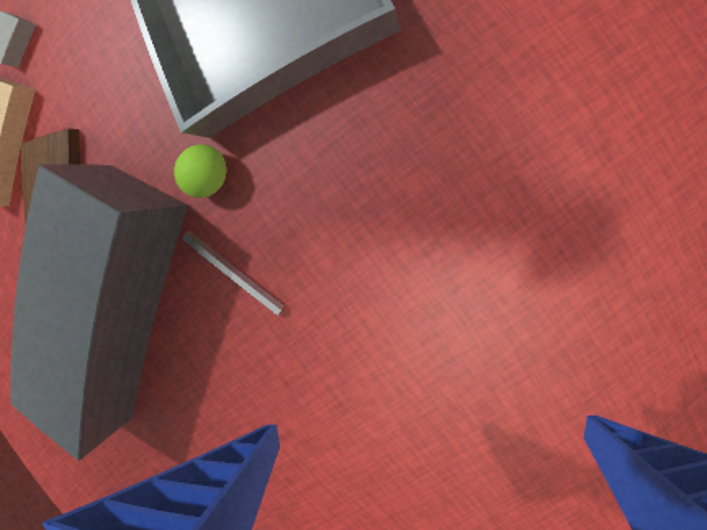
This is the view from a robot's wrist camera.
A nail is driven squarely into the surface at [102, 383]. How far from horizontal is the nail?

Approximately 0 degrees

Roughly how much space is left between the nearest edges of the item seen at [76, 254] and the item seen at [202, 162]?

Approximately 1.1 centimetres

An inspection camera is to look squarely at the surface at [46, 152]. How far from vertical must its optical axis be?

Approximately 0 degrees

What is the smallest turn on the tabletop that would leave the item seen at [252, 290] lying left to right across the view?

Approximately 36 degrees

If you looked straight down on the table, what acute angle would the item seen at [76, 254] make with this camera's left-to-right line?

Approximately 66 degrees

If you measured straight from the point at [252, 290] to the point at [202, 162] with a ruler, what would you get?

Approximately 7.7 centimetres

